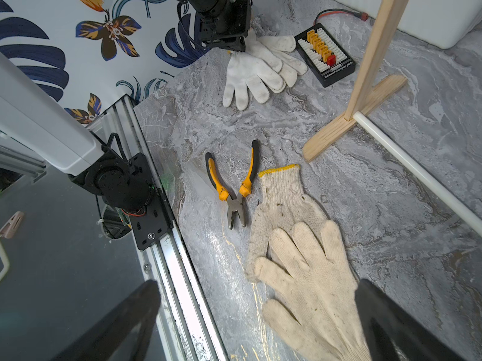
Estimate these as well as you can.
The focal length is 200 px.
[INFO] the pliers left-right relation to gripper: Left
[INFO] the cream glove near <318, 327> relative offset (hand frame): Right 3.2 inches; down 8.2 inches; forward 3.9 inches
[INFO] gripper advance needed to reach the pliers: 9.4 inches
